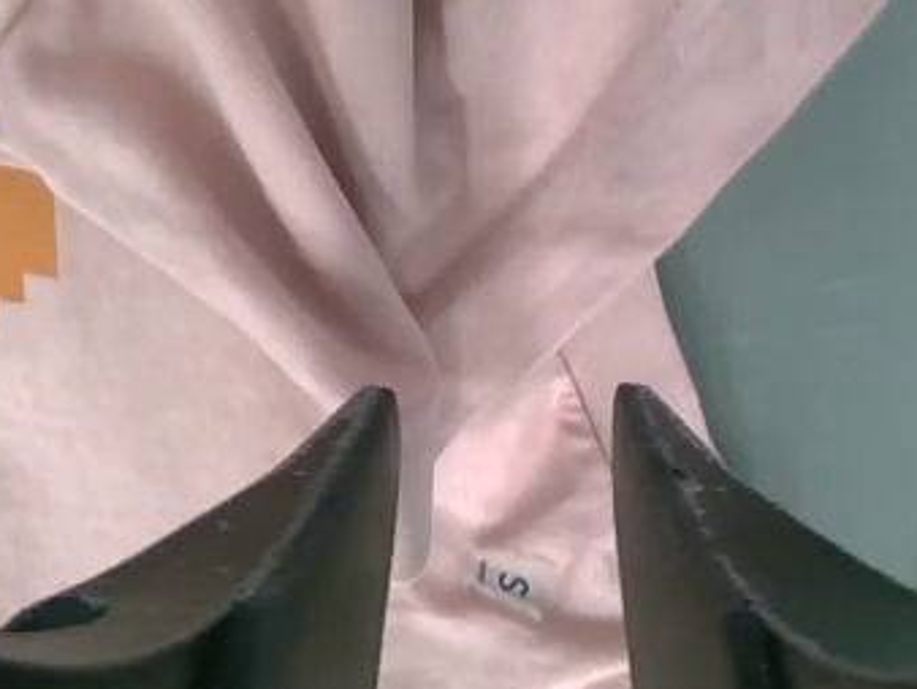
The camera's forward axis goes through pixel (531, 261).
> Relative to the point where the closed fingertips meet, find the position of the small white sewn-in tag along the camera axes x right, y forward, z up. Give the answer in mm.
(-1, 91, -52)
